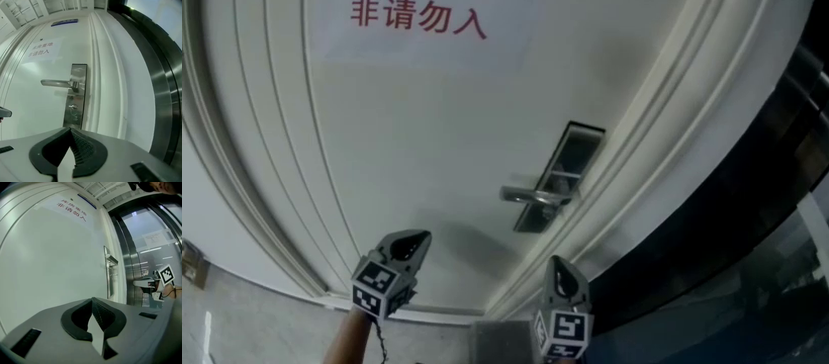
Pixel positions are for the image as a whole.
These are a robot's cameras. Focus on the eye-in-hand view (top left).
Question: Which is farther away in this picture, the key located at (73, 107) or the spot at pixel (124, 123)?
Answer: key located at (73, 107)

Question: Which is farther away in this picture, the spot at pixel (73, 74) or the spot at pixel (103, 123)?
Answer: spot at pixel (73, 74)

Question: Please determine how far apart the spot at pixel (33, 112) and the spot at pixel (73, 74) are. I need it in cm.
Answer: 25.1

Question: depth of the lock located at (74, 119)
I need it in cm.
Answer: 21.4

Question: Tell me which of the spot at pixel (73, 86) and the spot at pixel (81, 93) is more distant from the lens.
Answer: spot at pixel (81, 93)

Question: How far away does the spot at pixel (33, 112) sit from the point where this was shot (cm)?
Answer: 20.0

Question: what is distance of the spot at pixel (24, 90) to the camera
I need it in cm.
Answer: 22.3

